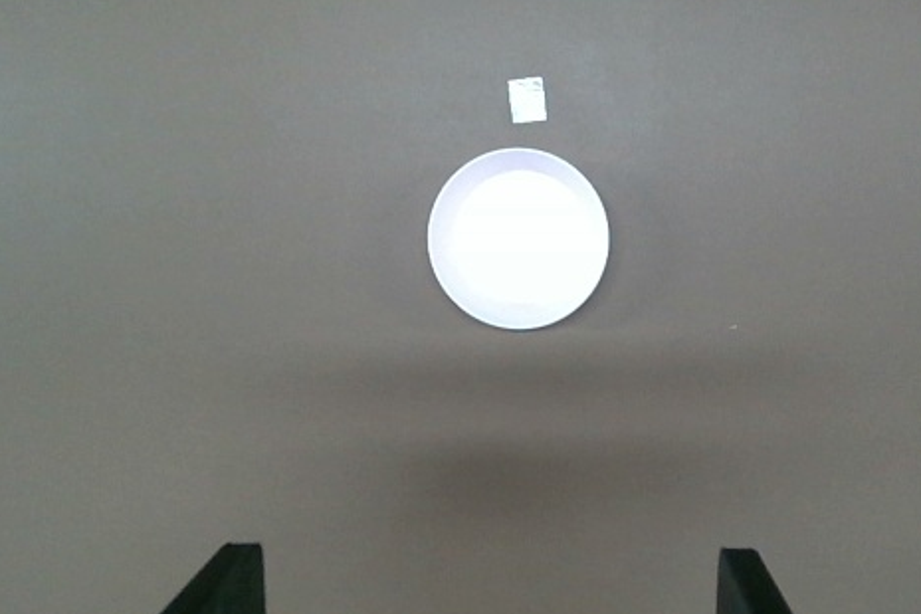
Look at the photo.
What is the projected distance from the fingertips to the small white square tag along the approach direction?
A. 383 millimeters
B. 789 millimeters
A.
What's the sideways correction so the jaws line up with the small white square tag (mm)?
2 millimeters to the right
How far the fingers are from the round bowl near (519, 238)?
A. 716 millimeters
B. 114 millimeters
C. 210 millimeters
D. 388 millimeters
D.
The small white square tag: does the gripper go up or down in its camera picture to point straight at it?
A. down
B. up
B.
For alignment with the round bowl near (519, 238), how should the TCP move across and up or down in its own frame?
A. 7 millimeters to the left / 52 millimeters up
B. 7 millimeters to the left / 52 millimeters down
A.
